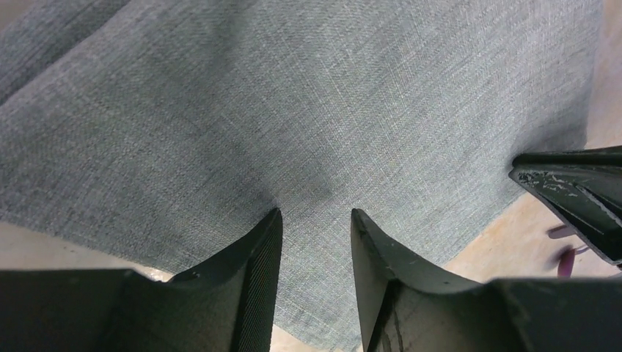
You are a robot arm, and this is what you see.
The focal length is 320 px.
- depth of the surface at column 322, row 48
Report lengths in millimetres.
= 119
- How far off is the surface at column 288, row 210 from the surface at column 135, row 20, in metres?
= 0.095
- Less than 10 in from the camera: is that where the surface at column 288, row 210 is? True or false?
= true
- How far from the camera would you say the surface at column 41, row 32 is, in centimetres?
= 8.4
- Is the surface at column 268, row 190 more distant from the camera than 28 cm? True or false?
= false
